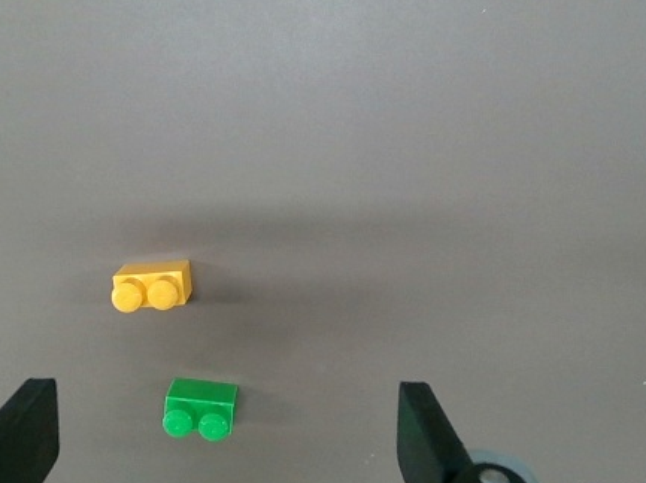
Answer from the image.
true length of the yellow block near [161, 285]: 6.5 cm.
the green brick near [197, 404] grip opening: 6.2 cm.
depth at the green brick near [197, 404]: 52.3 cm.
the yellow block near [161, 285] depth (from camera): 49.6 cm.
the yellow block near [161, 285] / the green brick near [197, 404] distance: 12.0 cm.
